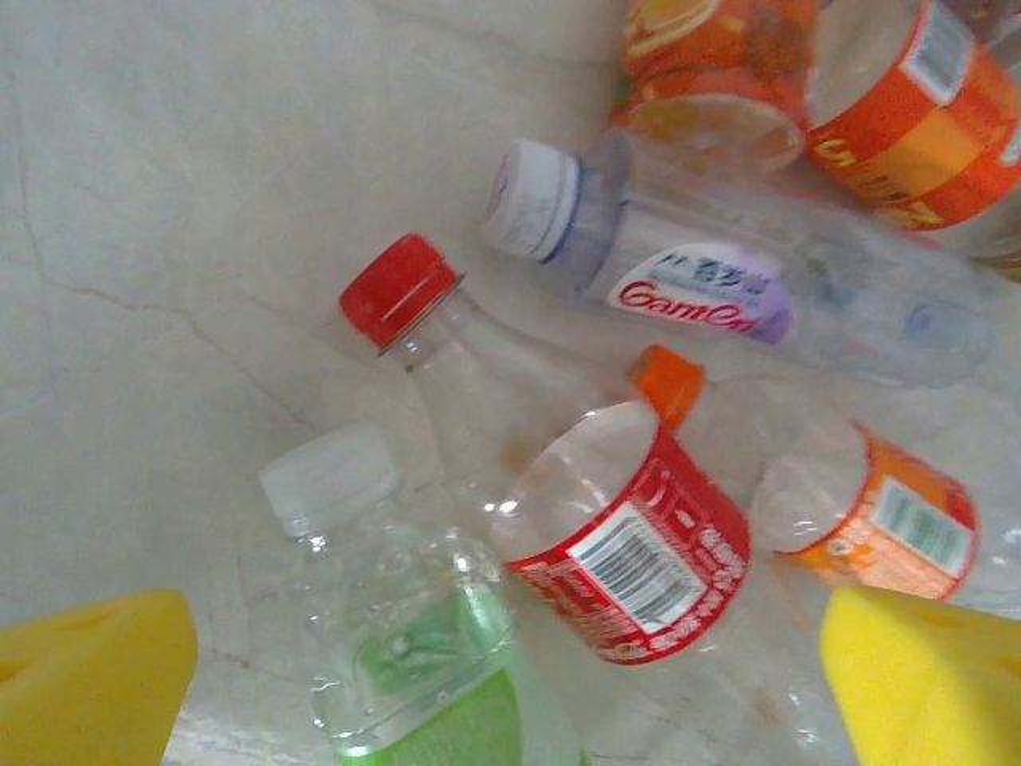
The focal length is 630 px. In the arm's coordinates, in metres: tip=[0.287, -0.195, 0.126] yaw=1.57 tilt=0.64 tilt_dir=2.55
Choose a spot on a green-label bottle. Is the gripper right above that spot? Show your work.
Green-label bottle: pixel (399, 640)
Spot straight below the gripper: (368, 519)
Error right in the picture ≈ 0.001 m
Error up in the picture ≈ -0.025 m
Picture right, in the arm's axes = (cos(yaw), sin(yaw)) = (cos(1.57), sin(1.57)) = (0.001, 1.000)
Picture up, in the arm's axes = (-sin(yaw), cos(yaw)) = (-1.000, 0.001)
Move = error right × picture right + error up × picture up = 0.001 × (0.001, 1.000) + (-0.025) × (-1.000, 0.001) = (0.025, 0.001) m
Target = tip + move = (0.287, -0.195) + (0.025, 0.001) = (0.312, -0.194) m
Distance to move = √(0.025² + 0.001²) = 0.025 m
Lined up (within 0.02 m)? 0.025 ≥ 0.02, so no
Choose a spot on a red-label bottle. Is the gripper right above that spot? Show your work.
Red-label bottle: pixel (630, 551)
Spot straight below the gripper: (368, 519)
Error right in the picture ≈ 0.054 m
Error up in the picture ≈ -0.002 m
Picture right, in the arm's axes = (cos(yaw), sin(yaw)) = (cos(1.57), sin(1.57)) = (0.001, 1.000)
Picture up, in the arm's axes = (-sin(yaw), cos(yaw)) = (-1.000, 0.001)
Move = error right × picture right + error up × picture up = 0.054 × (0.001, 1.000) + (-0.002) × (-1.000, 0.001) = (0.002, 0.054) m
Target = tip + move = (0.287, -0.195) + (0.002, 0.054) = (0.289, -0.141) m
Distance to move = √(0.002² + 0.054²) = 0.054 m
Lined up (within 0.02 m)? 0.054 ≥ 0.02, so no
